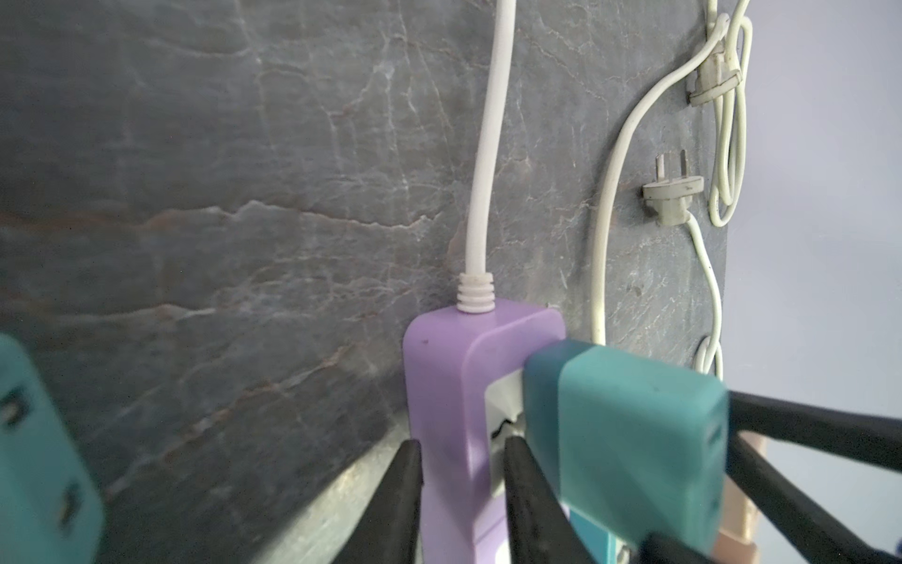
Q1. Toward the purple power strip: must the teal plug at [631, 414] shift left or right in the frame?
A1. left

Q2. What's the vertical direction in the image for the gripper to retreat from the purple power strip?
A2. down

